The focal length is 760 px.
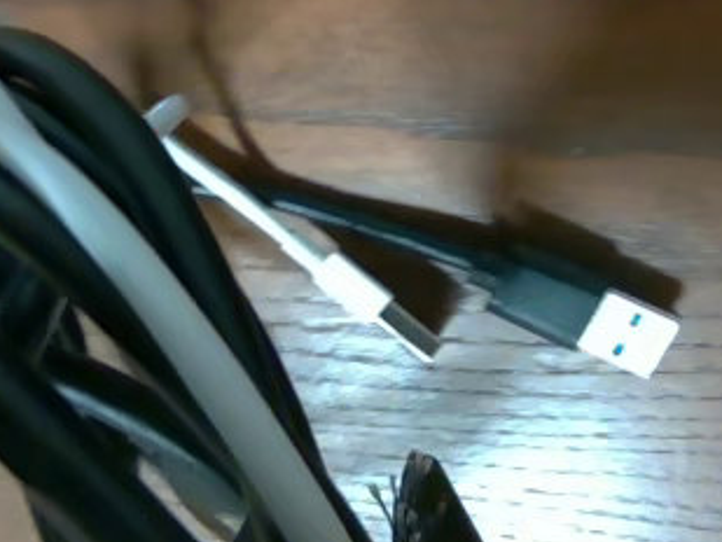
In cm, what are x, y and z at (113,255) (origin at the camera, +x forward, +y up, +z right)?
(7.2, 0.1, -2.4)

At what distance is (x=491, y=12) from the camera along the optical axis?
12.5 centimetres

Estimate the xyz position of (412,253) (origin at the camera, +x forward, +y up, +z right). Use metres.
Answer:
(0.141, 0.003, 0.009)

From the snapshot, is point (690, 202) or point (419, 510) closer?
point (419, 510)

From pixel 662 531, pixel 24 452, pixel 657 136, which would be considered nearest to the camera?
pixel 24 452

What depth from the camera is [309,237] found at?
0.475 ft

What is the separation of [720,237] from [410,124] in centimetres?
5.5

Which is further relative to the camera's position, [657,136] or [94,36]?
[94,36]

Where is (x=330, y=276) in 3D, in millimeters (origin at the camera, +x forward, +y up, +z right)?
(143, -1, -6)

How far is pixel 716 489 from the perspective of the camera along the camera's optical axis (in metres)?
0.139

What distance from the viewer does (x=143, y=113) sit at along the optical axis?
149mm

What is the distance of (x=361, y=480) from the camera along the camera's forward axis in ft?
0.527

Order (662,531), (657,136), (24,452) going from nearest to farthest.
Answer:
(24,452) < (657,136) < (662,531)

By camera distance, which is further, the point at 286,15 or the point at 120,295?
the point at 286,15

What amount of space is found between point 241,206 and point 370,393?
4.5 centimetres

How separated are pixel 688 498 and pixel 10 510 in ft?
0.535

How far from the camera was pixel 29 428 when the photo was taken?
6.4cm

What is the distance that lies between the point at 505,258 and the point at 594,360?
25 millimetres

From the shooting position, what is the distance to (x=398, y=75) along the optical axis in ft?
0.435

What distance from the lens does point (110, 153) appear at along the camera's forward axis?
79mm

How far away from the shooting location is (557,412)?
0.471ft

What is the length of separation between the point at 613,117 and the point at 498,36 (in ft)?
0.076

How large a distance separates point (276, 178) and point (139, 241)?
0.074 metres
